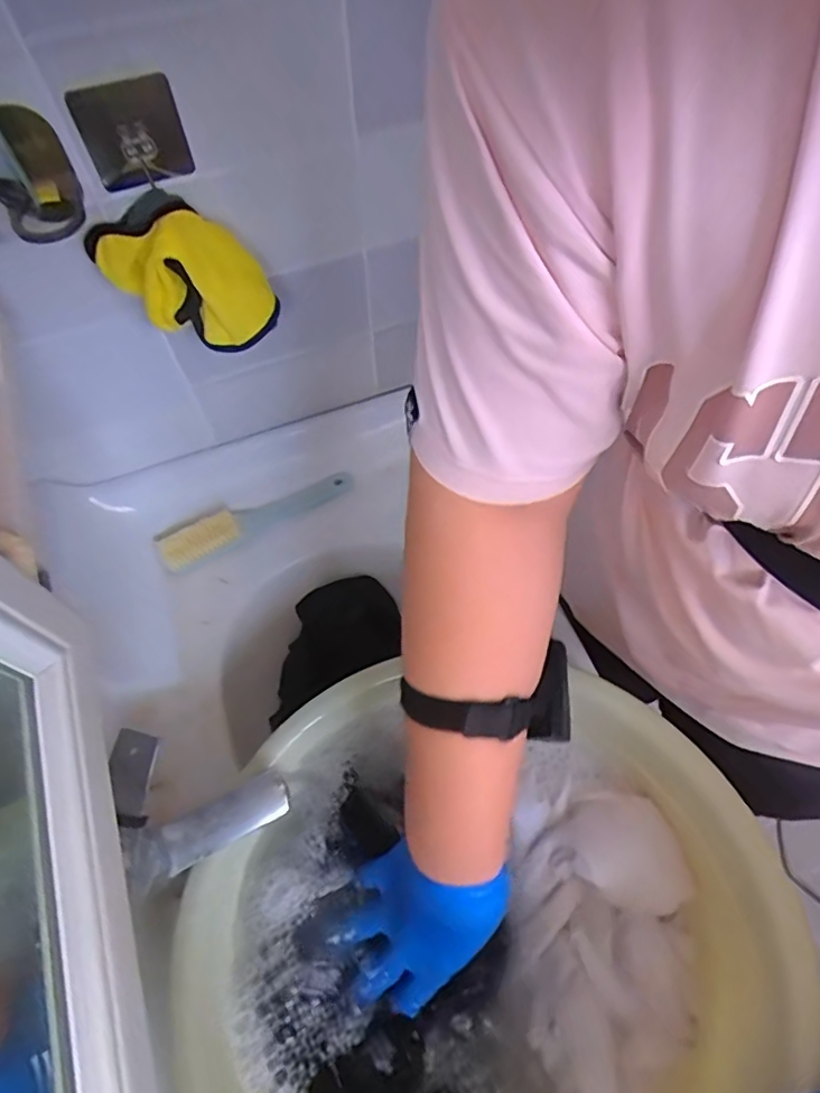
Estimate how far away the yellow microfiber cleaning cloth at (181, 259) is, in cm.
53.5
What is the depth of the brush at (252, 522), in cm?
76.6
